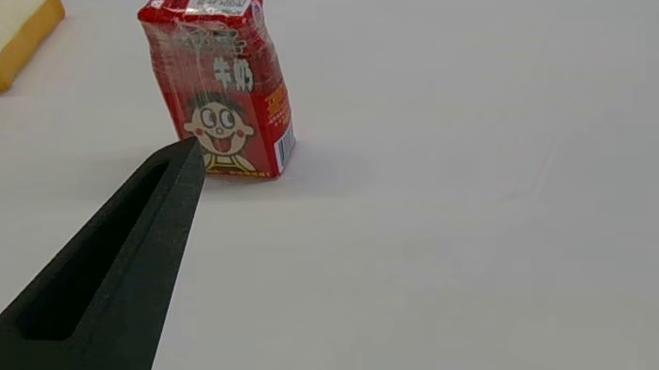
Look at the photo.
Measure the spot at [614, 171] to the milk located at [217, 80], straight line. A rough figure will do. Reply in plain English.
Answer: roughly 18 cm
What's the distance to the spot at [614, 171] from the camera position? A rough figure will do. Reply in plain English.
Answer: I'd say 27 cm.
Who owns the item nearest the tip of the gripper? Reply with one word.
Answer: Unknown
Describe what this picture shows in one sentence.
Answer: A black gripper finger reaches toward a red milk carton with a cartoon boy's face on it, standing on a white surface with part of a yellowish, brown-edged object at the top left.
What's the z-distance of the spot at [382, 321] from the camera? A rough figure will do. Reply in plain English.
Answer: It's 22 cm away.
Does the spot at [428, 332] lie farther from the camera than the milk located at [217, 80]? Answer yes or no.
Answer: No.
